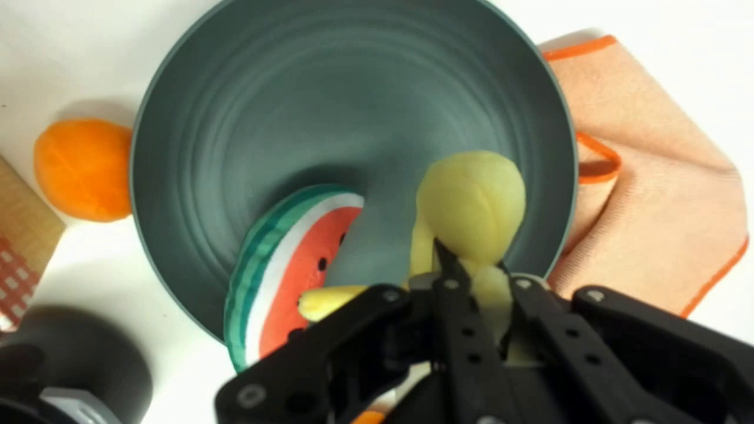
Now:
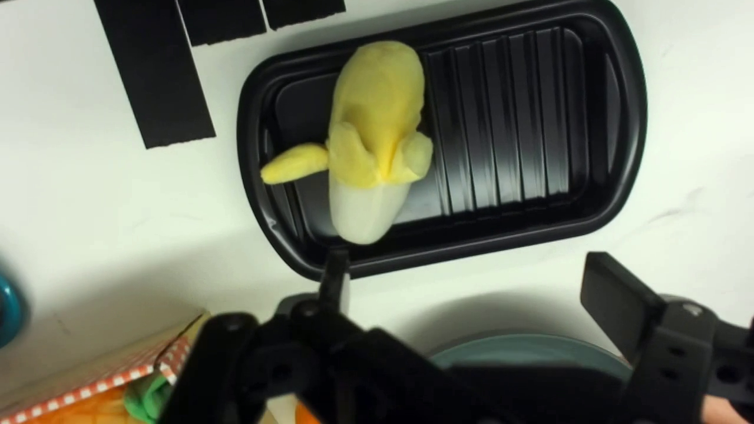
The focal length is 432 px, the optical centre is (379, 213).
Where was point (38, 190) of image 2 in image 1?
out of view
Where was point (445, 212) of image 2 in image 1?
out of view
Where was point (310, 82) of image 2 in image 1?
out of view
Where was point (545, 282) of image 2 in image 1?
out of view
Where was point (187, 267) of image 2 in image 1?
out of view
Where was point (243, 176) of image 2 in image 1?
out of view
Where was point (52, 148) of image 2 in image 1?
out of view
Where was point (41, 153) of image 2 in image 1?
out of view
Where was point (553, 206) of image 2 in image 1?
out of view
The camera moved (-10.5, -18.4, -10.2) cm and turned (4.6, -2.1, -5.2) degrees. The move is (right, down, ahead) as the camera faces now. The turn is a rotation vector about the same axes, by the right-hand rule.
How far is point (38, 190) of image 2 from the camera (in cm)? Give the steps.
In image 1: out of view, so can't triangulate
Depth ≈ 30.9 cm
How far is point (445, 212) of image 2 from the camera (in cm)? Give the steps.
In image 1: out of view, so can't triangulate
Depth ≈ 31.2 cm
